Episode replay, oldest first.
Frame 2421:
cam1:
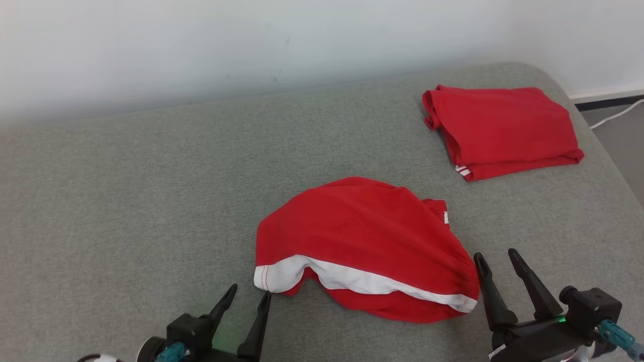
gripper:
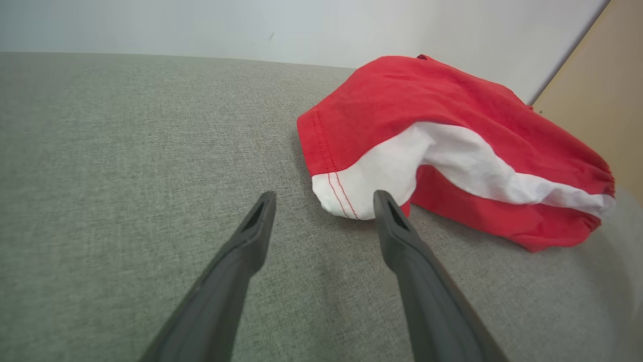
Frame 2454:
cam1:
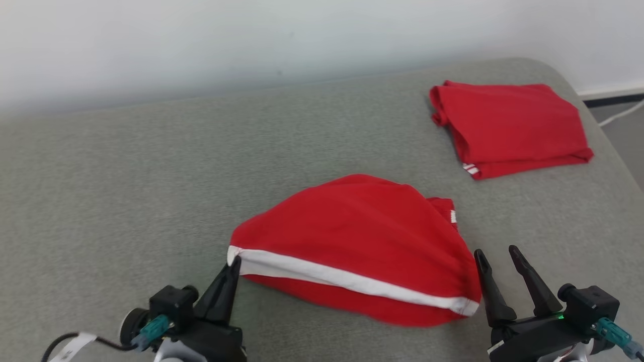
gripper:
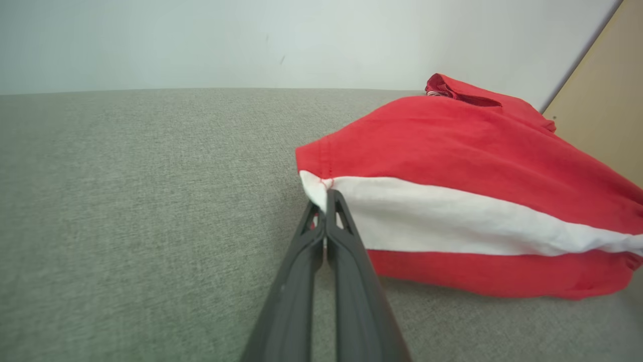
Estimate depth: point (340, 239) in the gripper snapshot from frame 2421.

13.8 cm.

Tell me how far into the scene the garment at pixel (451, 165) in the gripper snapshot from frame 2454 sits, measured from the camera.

12.8 cm.

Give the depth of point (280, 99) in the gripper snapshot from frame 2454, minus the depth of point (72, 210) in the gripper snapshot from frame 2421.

19.4 cm.

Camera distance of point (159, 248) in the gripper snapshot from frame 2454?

12.3 cm.

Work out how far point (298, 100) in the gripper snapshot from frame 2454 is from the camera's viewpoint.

31.6 cm.

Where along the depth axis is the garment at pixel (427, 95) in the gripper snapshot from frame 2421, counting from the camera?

15.2 cm.

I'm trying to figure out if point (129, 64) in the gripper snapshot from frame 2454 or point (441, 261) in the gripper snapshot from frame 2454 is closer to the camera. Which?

Point (441, 261) in the gripper snapshot from frame 2454.

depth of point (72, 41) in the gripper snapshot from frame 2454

32.8 cm.

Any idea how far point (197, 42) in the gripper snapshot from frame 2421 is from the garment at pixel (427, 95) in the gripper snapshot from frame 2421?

43.7 cm.

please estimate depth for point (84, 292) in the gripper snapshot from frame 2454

10.1 cm.

